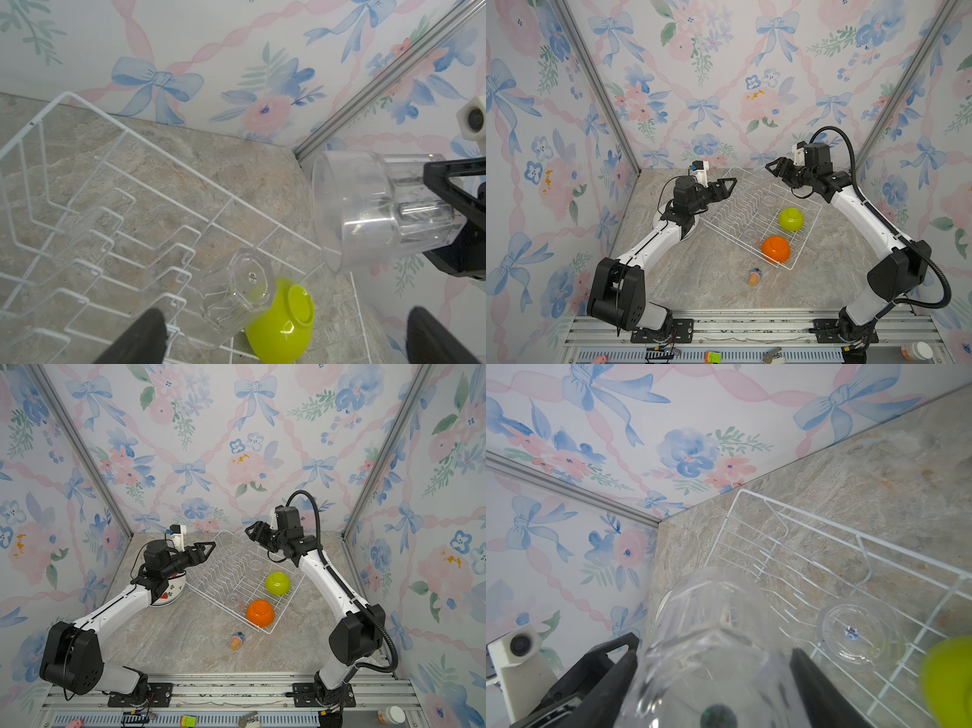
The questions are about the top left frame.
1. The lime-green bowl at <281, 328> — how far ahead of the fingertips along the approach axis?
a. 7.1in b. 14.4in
a.
